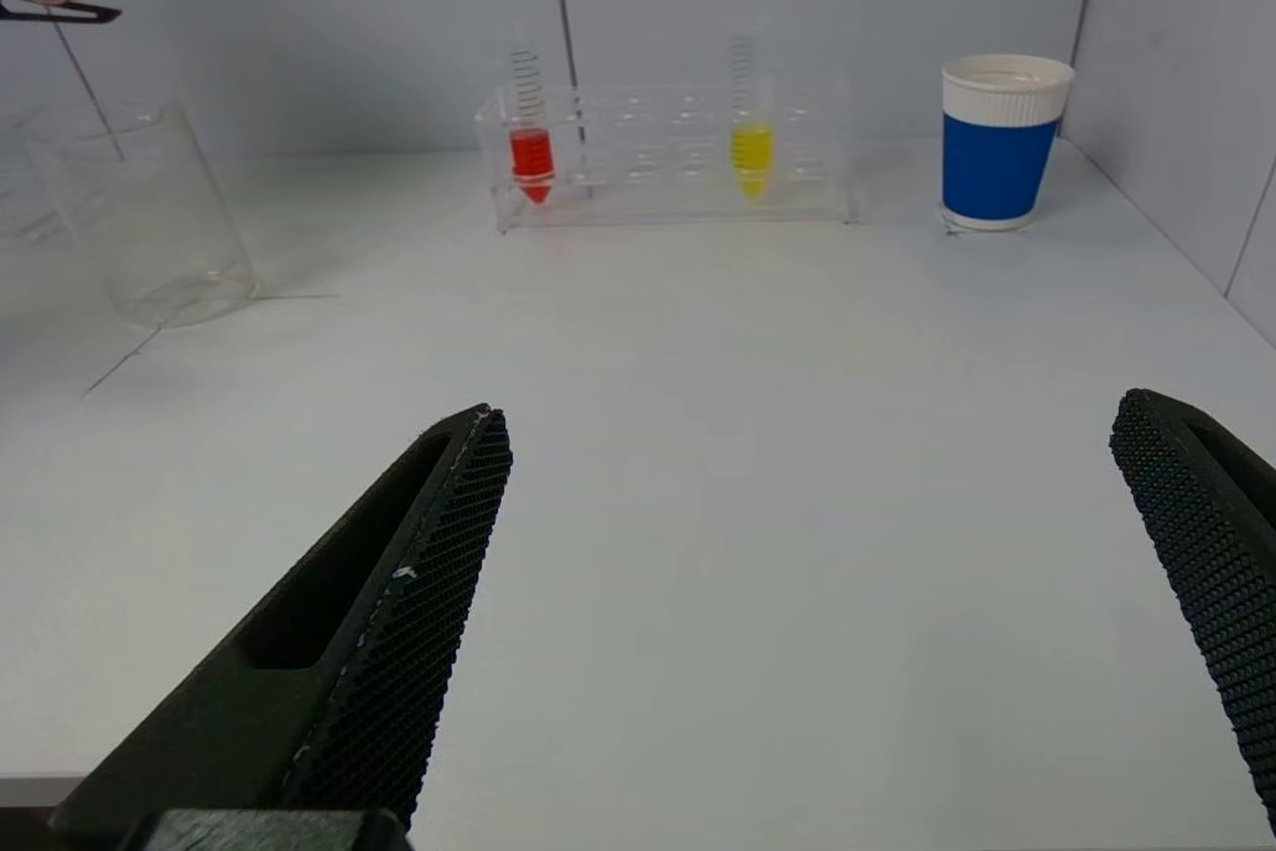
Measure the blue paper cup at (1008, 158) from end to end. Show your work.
True size ≈ 11.1 cm
Edges: (1008, 55), (1008, 228)
Size in pixels = 228 - 55 = 173 px
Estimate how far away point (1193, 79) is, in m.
0.472
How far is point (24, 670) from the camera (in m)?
0.268
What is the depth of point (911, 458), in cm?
34.4
